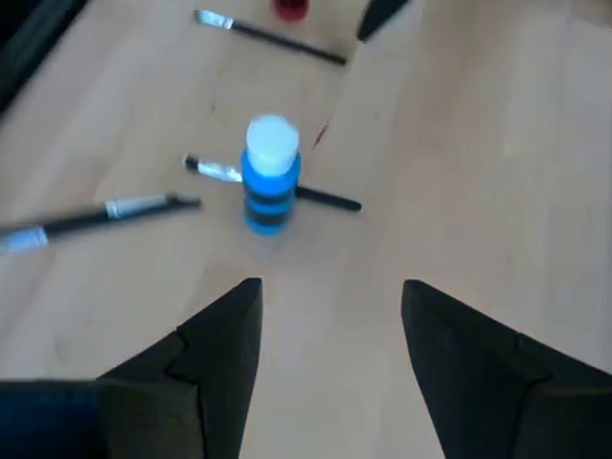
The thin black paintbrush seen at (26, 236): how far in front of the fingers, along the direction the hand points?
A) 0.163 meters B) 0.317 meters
A

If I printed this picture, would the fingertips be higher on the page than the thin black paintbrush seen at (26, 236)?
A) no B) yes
A

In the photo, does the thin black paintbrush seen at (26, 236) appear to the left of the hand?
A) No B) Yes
B

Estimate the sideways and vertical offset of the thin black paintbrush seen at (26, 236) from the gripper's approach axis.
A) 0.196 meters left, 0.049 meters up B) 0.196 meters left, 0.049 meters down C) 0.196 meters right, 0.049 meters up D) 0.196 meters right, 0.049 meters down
B

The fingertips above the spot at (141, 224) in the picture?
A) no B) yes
A

